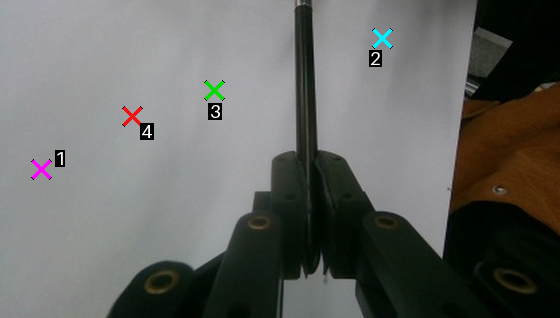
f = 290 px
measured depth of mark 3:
20.9 cm.
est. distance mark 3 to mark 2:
16.6 cm.
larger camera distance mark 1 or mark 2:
Mark 2.
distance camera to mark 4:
18.8 cm.
